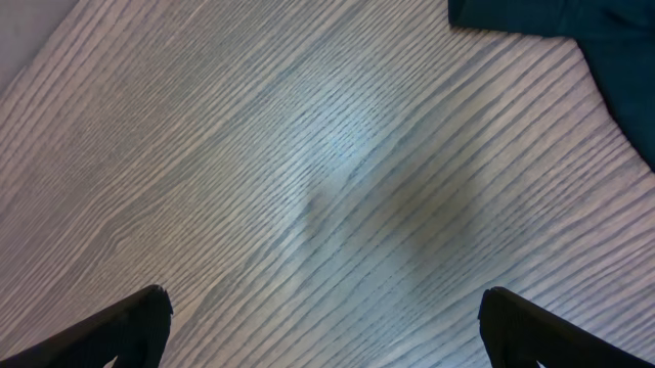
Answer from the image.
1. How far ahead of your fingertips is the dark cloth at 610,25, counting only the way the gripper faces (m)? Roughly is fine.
roughly 0.16m
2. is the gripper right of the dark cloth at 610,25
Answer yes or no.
no
